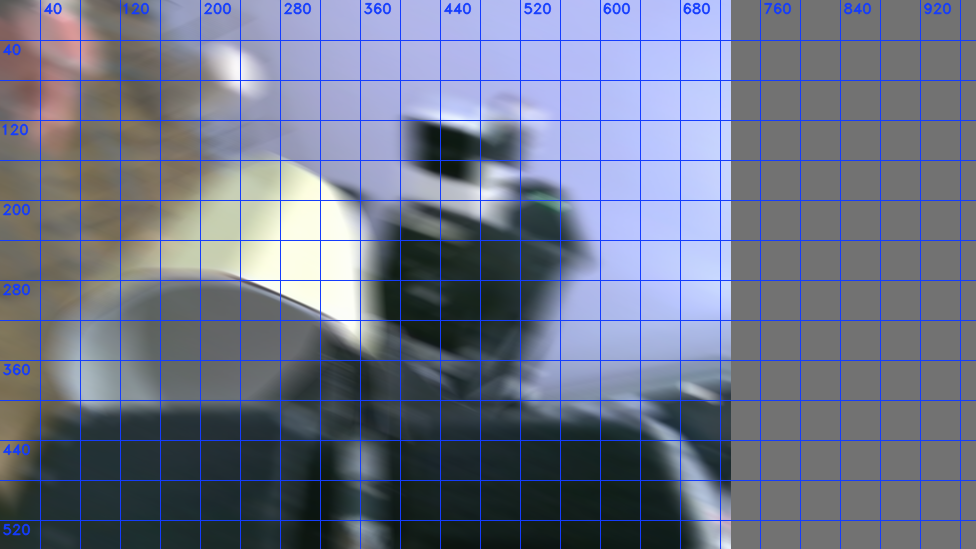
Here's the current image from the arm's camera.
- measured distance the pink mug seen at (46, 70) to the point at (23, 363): 25.2 centimetres
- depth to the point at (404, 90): 68.3 centimetres
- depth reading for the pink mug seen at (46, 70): 35.0 centimetres
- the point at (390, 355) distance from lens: 10.8 centimetres
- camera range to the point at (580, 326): 74.8 centimetres
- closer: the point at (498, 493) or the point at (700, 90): The point at (498, 493)
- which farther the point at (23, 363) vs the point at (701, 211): The point at (701, 211)
